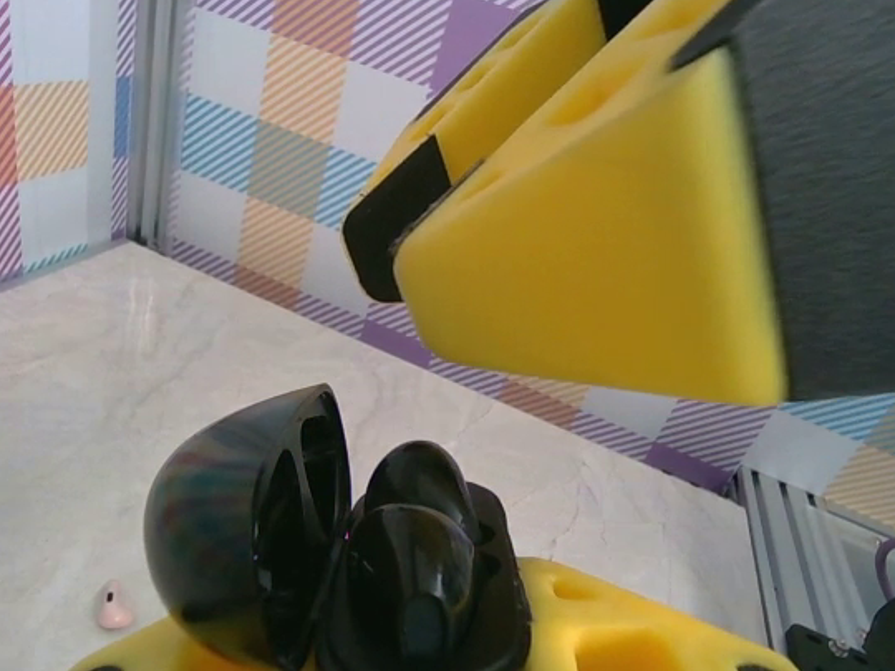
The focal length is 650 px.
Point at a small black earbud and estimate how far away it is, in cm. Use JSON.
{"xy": [411, 557], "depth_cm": 5.8}
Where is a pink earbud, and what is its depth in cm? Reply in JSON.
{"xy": [113, 615], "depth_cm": 35.3}
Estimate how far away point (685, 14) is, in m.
0.063
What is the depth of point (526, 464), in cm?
58.8
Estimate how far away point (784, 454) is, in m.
0.671
